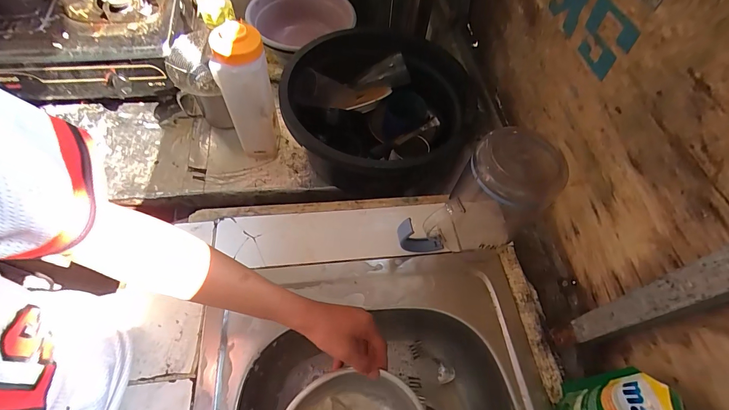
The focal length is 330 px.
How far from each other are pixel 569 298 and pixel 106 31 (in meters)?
1.132

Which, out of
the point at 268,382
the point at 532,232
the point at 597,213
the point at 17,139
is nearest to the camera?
the point at 17,139

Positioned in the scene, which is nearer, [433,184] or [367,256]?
[367,256]

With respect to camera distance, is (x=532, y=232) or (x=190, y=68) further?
(x=190, y=68)

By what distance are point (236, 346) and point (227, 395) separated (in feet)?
0.194

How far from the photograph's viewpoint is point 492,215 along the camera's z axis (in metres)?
0.599

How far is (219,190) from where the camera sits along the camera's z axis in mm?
793

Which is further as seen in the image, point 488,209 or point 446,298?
point 488,209

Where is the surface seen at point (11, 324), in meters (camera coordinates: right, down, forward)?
(-0.234, 0.079, 0.220)

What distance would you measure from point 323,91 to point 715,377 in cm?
76.0

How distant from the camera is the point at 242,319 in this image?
480 millimetres

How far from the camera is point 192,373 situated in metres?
0.439

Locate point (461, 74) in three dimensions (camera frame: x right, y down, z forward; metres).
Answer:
(0.234, -0.316, 0.805)

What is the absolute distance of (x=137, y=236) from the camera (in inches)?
13.86

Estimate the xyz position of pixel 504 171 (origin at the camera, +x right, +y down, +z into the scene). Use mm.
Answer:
(168, -41, 401)

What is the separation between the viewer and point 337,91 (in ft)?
2.585

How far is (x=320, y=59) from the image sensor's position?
834 mm

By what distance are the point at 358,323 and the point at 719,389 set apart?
35.4 cm

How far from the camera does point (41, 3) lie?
84.5 centimetres

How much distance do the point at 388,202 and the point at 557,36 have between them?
36.2 cm

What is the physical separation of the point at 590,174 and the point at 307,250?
1.391ft

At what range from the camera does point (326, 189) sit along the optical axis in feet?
2.665

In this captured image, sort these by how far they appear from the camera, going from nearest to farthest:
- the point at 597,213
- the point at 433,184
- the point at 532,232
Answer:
the point at 597,213 < the point at 532,232 < the point at 433,184
